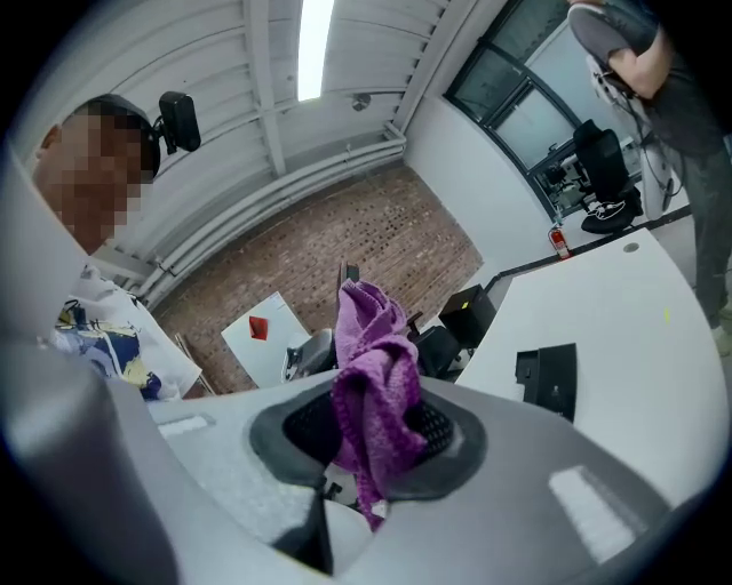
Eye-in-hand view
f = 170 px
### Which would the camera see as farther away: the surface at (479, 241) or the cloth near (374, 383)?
surface at (479, 241)

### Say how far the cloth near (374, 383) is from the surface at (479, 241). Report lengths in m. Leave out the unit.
2.747

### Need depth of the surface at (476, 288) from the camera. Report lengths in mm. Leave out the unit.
1517

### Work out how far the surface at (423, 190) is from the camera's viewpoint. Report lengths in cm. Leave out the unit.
233.8

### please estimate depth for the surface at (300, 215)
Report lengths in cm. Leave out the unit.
181.8

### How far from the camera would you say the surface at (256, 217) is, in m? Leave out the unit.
1.544

